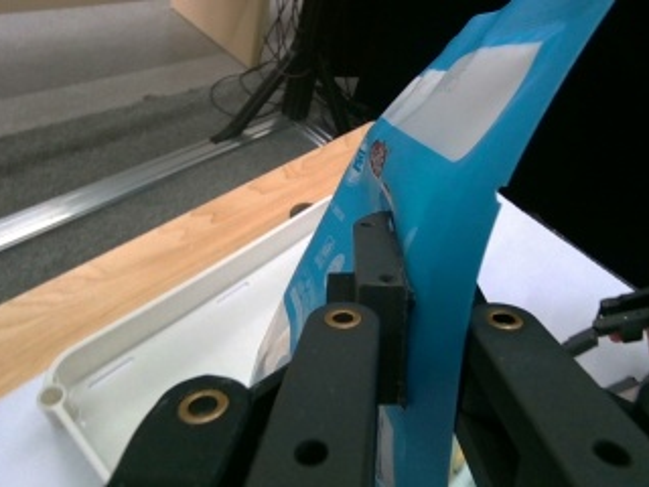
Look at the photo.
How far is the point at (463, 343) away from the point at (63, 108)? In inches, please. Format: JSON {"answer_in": 69.1}
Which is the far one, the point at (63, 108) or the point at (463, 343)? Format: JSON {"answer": "point at (63, 108)"}
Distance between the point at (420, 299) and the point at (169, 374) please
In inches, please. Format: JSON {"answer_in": 12.4}
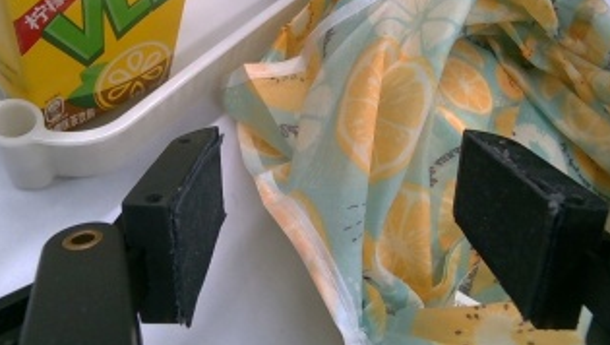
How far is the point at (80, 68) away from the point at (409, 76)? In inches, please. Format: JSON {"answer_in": 4.6}
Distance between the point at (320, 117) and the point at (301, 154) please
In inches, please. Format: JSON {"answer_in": 0.6}
